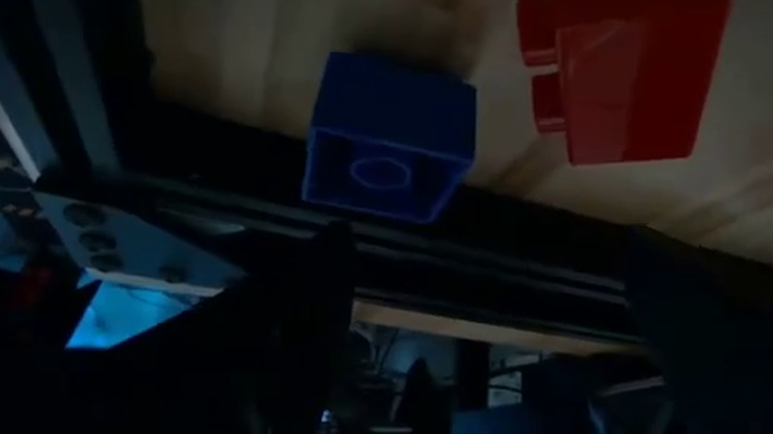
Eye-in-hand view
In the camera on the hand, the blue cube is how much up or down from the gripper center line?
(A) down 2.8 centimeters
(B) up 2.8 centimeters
B
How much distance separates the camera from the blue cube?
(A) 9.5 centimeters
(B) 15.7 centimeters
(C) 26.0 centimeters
A
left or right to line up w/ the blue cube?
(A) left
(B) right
A
